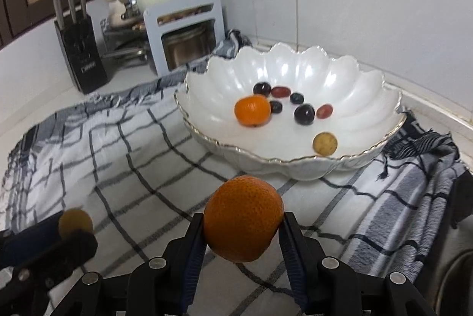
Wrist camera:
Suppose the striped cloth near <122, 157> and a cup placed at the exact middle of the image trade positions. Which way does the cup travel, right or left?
left

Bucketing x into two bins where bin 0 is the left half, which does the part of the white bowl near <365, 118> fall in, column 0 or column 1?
column 1

